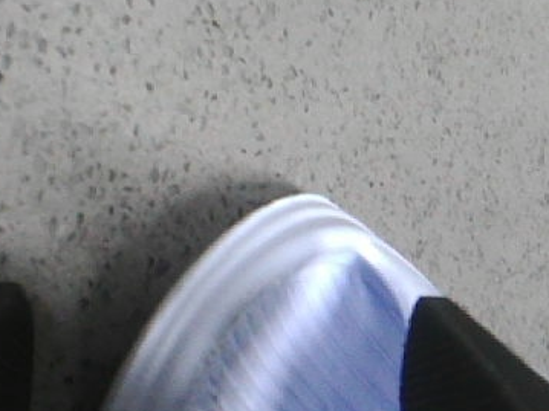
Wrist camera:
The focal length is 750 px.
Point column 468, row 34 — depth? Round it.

25 cm.

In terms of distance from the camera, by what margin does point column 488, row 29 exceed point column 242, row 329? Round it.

12 cm.

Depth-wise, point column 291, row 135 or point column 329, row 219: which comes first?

Point column 329, row 219.

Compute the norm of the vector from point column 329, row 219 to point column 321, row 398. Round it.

4 cm.

